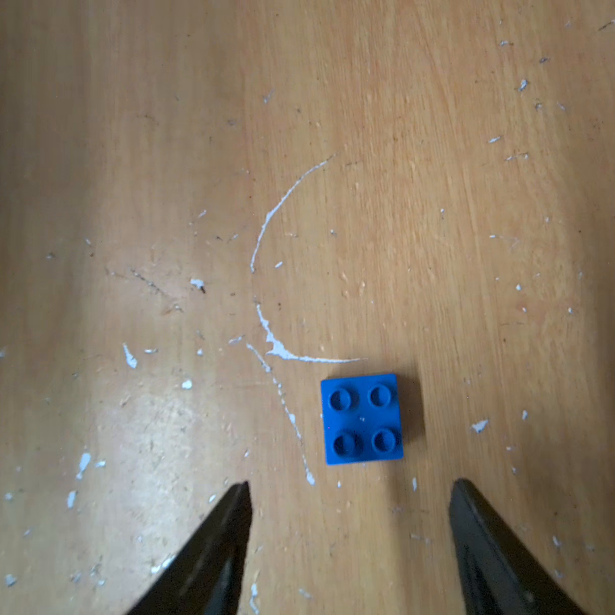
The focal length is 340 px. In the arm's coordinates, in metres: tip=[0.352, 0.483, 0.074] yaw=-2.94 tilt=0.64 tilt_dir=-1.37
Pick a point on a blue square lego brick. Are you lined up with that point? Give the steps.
Blue square lego brick: pixel (361, 419)
Where the gripper would land if lowered straight down: (343, 463)
Offset right in the picture ≈ 0.007 m
Offset up in the picture ≈ 0.015 m
Picture right, in the arm's axes = (cos(yaw), sin(yaw)) = (cos(-2.94), sin(-2.94)) = (-0.980, -0.200)
Picture up, in the arm's axes = (-sin(yaw), cos(yaw)) = (0.200, -0.980)
Move = offset right × picture right + offset up × picture up = 0.007 × (-0.980, -0.200) + 0.015 × (0.200, -0.980) = (-0.004, -0.016) m
New position = tip + move = (0.352, 0.483) + (-0.004, -0.016) = (0.348, 0.467) m
Distance to move = √((-0.004)² + (-0.016)²) = 0.016 m
Lined up (within 0.02 m)? 0.016 < 0.02, so yes
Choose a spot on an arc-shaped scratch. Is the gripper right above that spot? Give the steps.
Arc-shaped scratch: pixel (269, 218)
Where the gripper would land if lowered straight down: (343, 463)
Offset right in the picture ≈ -0.038 m
Offset up in the picture ≈ 0.103 m
Picture right, in the arm's axes = (cos(yaw), sin(yaw)) = (cos(-2.94), sin(-2.94)) = (-0.980, -0.200)
Picture up, in the arm's axes = (-sin(yaw), cos(yaw)) = (0.200, -0.980)
Move = offset right × picture right + offset up × picture up = -0.038 × (-0.980, -0.200) + 0.103 × (0.200, -0.980) = (0.058, -0.093) m
New position = tip + move = (0.352, 0.483) + (0.058, -0.093) = (0.410, 0.390) m
Distance to move = √(0.058² + (-0.093)²) = 0.110 m
Lined up (within 0.02 m)? 0.110 ≥ 0.02, so no
